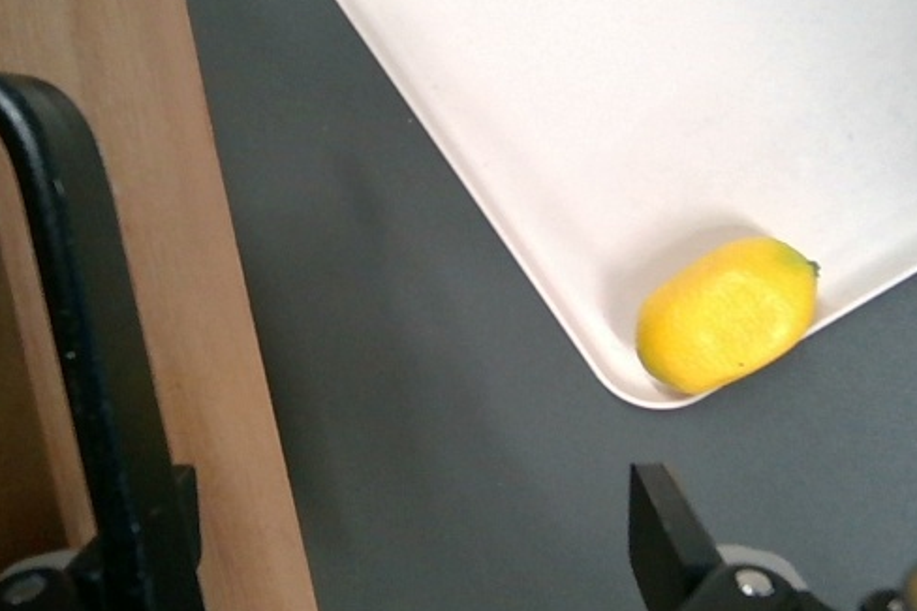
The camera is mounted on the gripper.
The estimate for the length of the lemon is 8.2 cm.
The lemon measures 5.1 cm across.
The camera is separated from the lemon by 30.2 cm.
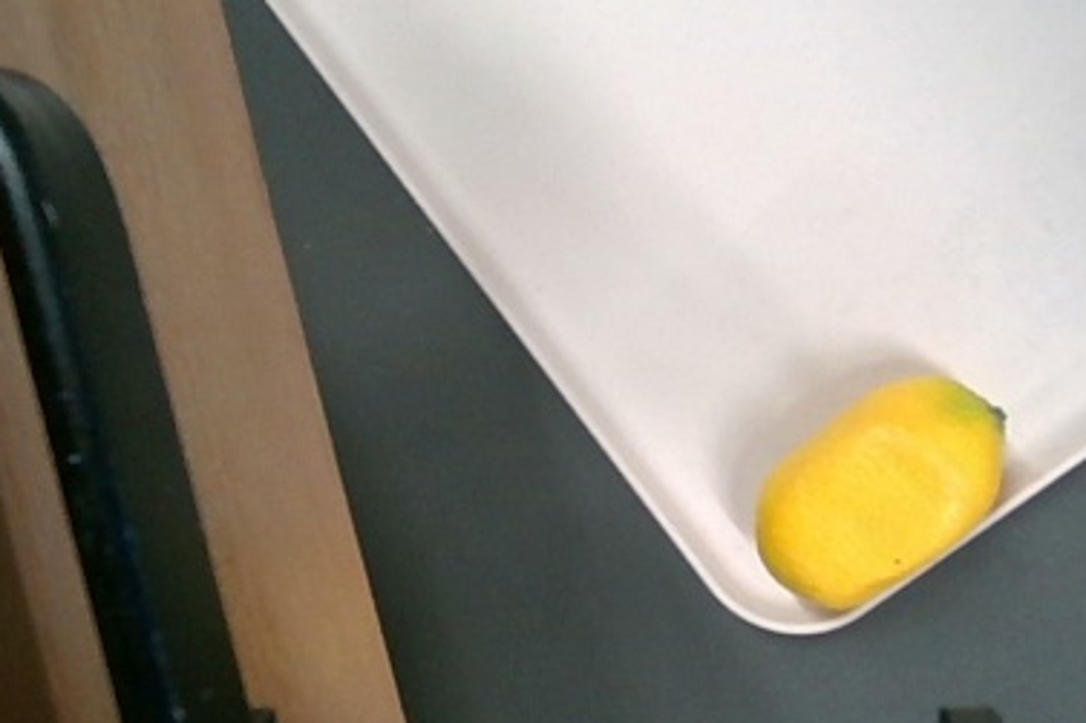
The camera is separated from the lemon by 32.0 cm.
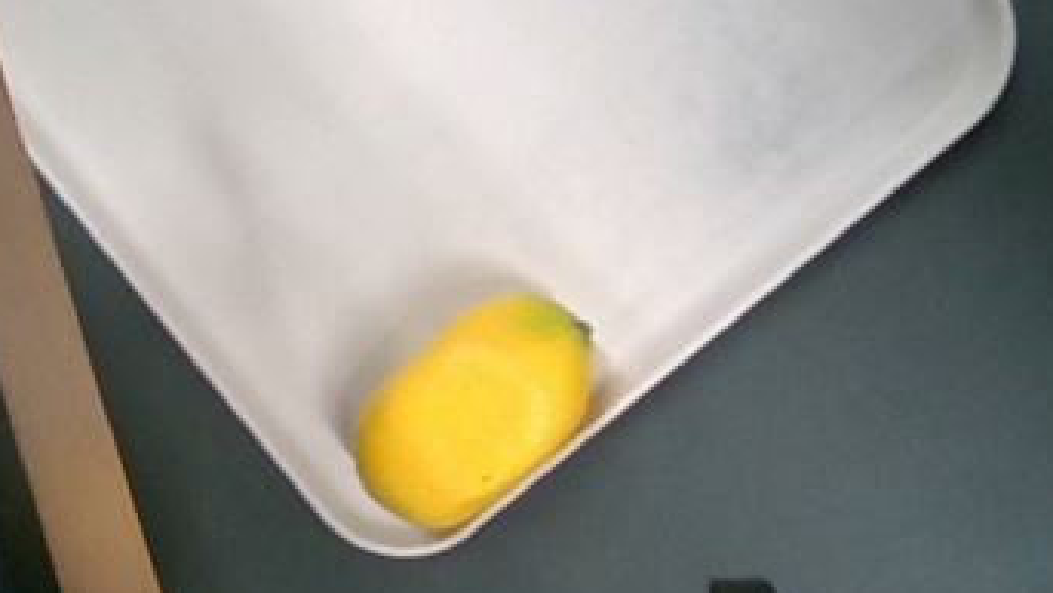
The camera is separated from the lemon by 34.5 cm.
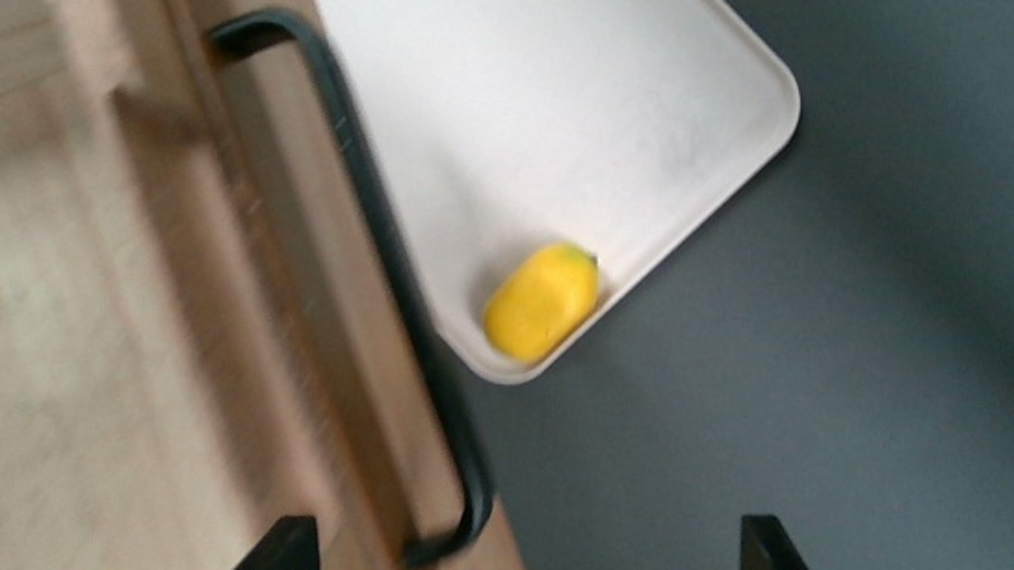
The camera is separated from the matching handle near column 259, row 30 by 19.6 cm.
